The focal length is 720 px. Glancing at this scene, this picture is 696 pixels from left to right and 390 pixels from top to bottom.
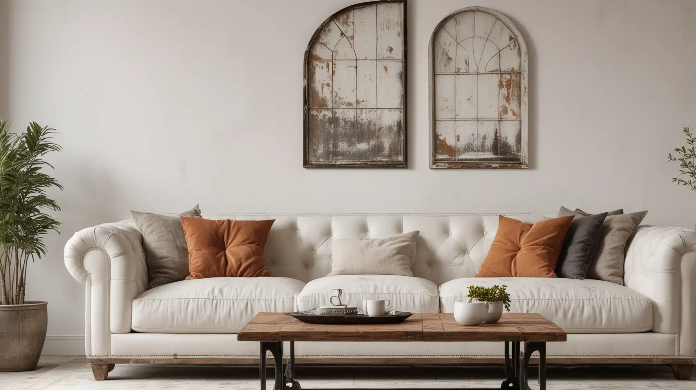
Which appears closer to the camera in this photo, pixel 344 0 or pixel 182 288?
pixel 182 288

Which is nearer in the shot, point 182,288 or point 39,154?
point 182,288

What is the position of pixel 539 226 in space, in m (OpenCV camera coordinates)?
(1.06, 0.18, 3.99)

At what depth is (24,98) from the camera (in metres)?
4.68

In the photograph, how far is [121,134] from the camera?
4.68m

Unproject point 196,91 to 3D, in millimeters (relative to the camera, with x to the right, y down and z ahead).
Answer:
(-977, -668, 4682)

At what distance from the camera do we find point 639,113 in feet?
15.0

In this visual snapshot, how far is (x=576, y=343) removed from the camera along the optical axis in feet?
11.5

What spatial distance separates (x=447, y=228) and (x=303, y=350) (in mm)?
1246

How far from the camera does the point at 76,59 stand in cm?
469

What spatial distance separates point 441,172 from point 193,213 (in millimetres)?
1570

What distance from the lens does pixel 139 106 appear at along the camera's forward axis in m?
4.69

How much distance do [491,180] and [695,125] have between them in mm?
1330

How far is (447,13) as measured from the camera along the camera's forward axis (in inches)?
183

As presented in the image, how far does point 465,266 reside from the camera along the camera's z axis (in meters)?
4.25

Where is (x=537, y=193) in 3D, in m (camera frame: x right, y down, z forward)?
(1.21, -0.01, 4.60)

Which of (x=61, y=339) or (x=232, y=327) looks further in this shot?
(x=61, y=339)

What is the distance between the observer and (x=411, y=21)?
183 inches

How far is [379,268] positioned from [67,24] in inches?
102

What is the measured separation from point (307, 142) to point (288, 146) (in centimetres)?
13

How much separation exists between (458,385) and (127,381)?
1.66 metres
